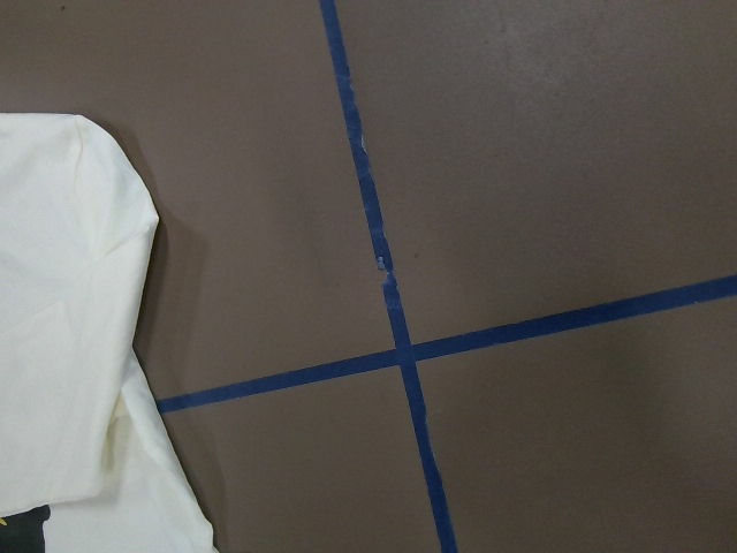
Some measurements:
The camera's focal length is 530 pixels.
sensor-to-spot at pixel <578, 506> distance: 29 centimetres
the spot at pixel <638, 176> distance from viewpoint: 28 centimetres
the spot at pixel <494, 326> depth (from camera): 31 centimetres
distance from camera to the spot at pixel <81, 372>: 40 centimetres
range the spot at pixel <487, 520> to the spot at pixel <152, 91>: 37 centimetres
